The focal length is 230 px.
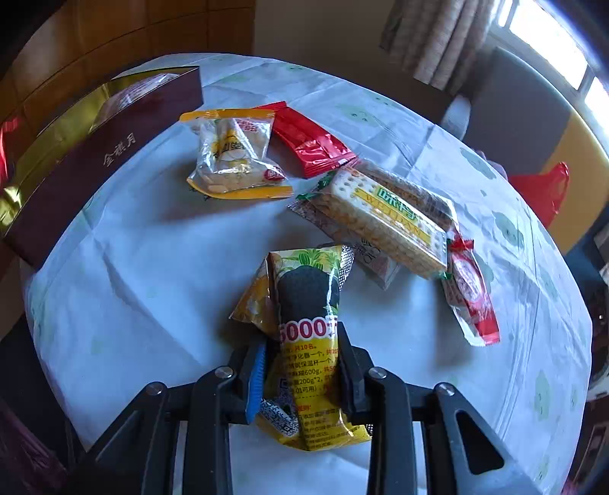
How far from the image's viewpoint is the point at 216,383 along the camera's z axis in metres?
0.07

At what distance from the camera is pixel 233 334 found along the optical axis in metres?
0.12

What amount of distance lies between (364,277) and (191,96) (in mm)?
271

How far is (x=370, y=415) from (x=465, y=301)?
118 mm

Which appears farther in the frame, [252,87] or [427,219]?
[252,87]

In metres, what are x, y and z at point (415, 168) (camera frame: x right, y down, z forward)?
(0.123, -0.102, 0.210)

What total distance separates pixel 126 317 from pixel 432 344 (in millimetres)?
196

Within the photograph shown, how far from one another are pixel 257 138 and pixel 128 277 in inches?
5.44

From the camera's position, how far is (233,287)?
0.13m

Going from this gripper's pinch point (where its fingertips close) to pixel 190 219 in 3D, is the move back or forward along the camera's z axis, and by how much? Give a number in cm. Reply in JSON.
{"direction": "forward", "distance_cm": 2.0}

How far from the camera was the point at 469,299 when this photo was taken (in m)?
0.13

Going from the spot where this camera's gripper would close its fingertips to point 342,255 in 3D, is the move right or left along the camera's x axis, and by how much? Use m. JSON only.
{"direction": "right", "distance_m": 0.022}

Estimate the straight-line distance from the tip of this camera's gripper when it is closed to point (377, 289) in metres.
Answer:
0.06

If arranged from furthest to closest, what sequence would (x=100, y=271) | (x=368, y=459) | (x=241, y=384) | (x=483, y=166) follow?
(x=483, y=166) → (x=100, y=271) → (x=368, y=459) → (x=241, y=384)

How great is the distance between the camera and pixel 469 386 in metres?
0.12

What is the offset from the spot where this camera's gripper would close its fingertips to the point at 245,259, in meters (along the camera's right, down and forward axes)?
(-0.034, -0.040, 0.013)

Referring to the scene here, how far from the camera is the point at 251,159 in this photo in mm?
149

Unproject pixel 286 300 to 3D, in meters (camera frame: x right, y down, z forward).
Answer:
(-0.005, 0.015, 0.100)

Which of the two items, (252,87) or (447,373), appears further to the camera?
(252,87)

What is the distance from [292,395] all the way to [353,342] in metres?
0.05

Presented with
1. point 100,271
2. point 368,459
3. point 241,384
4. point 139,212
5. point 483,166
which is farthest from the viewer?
point 483,166

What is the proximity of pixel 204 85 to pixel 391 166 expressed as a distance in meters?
0.30

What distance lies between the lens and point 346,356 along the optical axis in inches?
3.46

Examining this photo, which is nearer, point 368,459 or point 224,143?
point 368,459

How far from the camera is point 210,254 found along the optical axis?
0.14m

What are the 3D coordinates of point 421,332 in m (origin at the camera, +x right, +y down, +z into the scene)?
(0.080, 0.044, 0.134)

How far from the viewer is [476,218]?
19.3 centimetres
